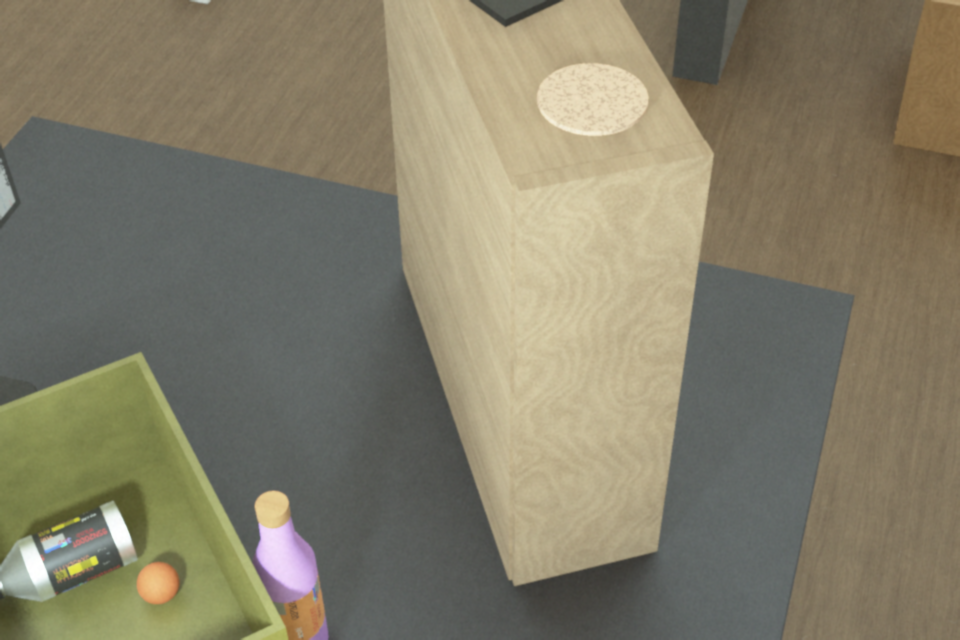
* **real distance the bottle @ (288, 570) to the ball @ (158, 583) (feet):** 0.7
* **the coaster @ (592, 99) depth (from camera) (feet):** 3.7
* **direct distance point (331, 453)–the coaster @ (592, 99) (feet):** 2.0
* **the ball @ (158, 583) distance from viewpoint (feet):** 4.7
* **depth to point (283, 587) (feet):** 4.3
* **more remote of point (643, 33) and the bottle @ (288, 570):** point (643, 33)
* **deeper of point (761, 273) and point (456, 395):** point (761, 273)
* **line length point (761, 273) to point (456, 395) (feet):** 5.0
